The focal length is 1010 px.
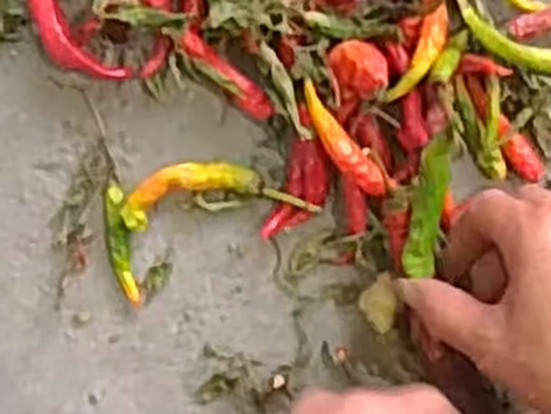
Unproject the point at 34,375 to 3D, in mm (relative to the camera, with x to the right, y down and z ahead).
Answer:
(-127, 89, 536)

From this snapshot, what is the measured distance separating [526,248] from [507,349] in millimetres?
41

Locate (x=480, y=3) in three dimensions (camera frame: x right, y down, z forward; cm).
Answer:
(9.7, -9.7, 48.0)

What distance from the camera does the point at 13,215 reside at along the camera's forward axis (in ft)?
1.741

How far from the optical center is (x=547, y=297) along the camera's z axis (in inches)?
15.77

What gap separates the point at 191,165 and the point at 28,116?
9.2 centimetres

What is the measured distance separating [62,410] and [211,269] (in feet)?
0.363

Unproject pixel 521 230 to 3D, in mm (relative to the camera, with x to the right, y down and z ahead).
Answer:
(99, 9, 417)

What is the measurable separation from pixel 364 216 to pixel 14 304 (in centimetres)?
19.2

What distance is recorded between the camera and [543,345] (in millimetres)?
395

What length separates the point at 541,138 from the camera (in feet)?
1.616

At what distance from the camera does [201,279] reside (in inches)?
20.64

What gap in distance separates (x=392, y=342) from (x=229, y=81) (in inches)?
5.78

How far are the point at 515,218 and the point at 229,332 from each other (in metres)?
0.170

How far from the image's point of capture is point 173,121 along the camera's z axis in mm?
517

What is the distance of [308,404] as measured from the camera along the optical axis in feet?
1.321

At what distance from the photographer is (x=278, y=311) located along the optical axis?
51.7 centimetres

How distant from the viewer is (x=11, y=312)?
0.536 metres
